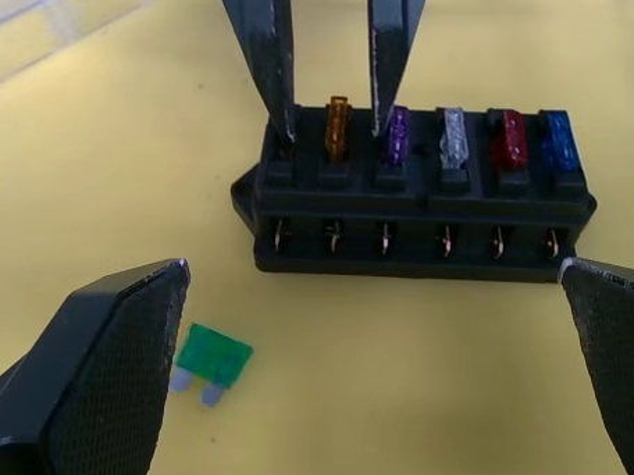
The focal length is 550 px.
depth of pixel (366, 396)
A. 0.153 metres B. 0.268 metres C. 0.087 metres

A.

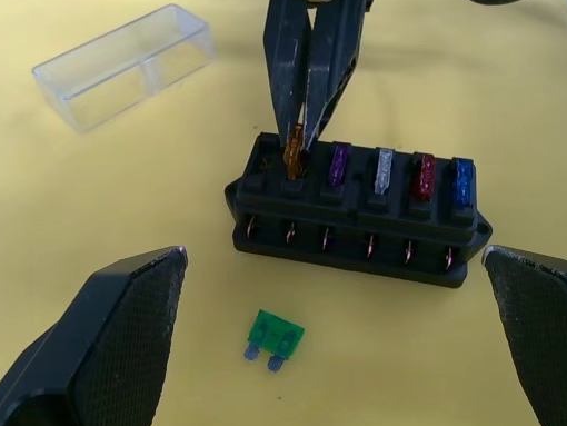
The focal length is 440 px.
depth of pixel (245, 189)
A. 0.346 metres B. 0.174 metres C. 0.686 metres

B.

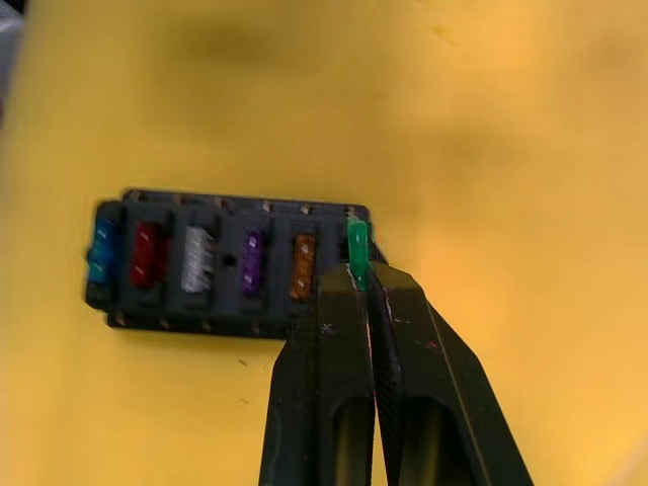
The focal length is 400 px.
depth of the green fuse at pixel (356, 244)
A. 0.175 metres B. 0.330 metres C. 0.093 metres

C.

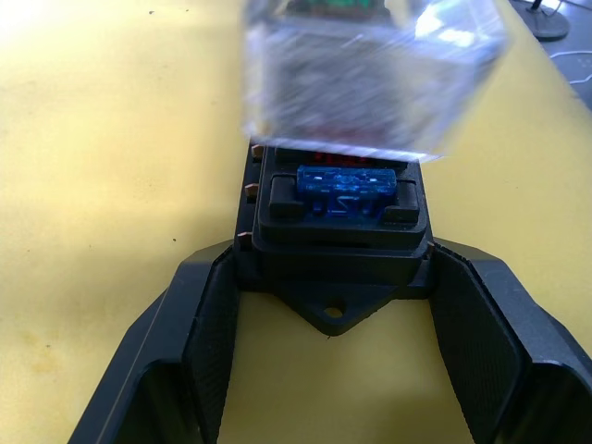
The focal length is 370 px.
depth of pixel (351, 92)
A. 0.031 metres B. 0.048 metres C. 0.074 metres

C.

